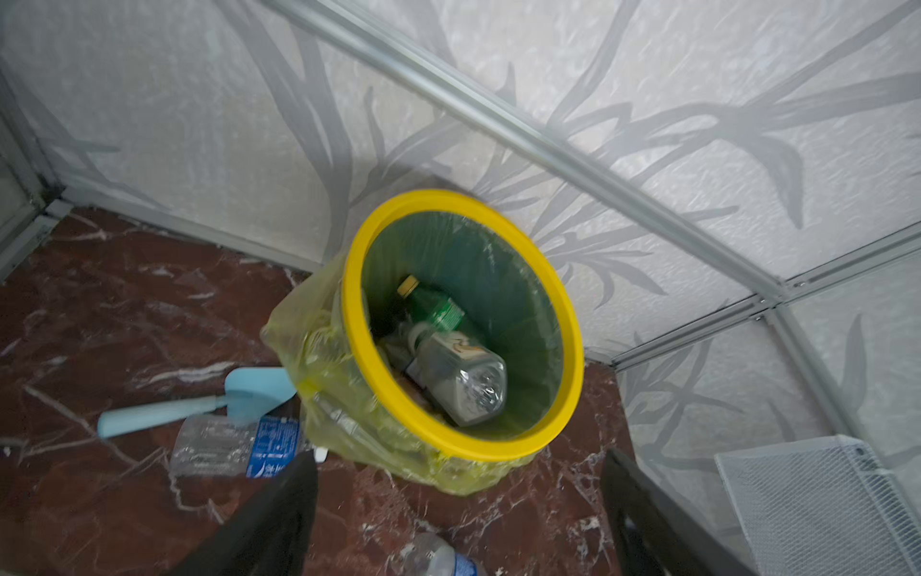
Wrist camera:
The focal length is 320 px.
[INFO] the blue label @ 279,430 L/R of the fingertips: left
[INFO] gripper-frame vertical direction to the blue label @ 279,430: down
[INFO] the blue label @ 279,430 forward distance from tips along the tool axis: 22.4 centimetres
